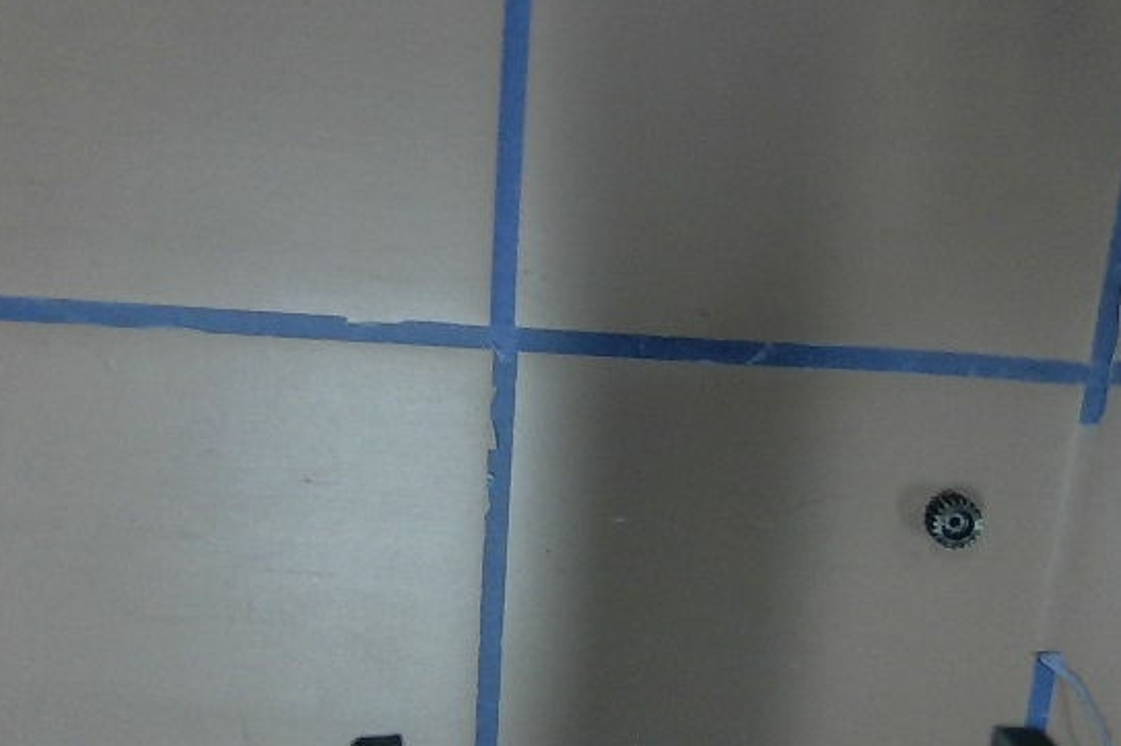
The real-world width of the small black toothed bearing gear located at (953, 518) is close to 1 inch.
